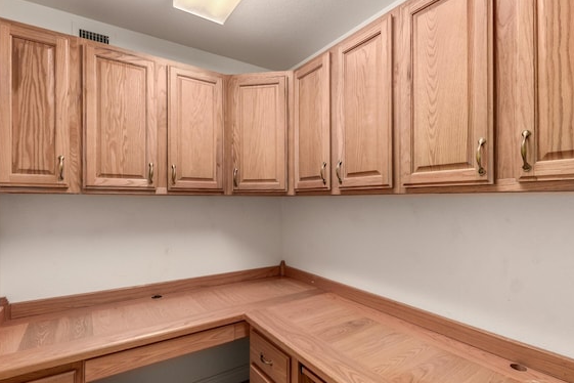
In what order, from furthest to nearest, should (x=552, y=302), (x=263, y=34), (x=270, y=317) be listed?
(x=263, y=34)
(x=270, y=317)
(x=552, y=302)

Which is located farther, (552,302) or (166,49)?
(166,49)

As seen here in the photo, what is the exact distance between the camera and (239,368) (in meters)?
2.32

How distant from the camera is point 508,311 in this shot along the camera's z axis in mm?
1154

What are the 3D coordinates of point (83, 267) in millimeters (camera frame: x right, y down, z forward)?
(-1224, 462, 1813)

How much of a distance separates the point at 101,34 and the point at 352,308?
2.25 meters

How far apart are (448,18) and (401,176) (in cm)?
59

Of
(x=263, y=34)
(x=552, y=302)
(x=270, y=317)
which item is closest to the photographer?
(x=552, y=302)

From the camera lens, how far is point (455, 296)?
1332mm

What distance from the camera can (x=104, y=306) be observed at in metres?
1.80

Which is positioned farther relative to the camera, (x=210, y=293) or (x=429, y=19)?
(x=210, y=293)

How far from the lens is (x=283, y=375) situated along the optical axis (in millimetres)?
1370

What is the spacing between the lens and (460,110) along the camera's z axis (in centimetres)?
101

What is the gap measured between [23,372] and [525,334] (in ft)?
6.46

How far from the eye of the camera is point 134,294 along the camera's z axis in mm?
1934

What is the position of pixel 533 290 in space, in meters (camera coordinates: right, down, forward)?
(0.96, 0.38, 1.09)

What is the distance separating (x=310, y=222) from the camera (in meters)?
2.27

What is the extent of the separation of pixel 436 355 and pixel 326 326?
516mm

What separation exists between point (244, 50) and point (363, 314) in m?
1.96

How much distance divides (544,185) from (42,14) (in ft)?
8.13

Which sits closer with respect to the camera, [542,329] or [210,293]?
[542,329]

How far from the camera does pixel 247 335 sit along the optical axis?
1.68 meters

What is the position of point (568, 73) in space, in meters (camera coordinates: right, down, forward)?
(0.76, -0.32, 0.77)
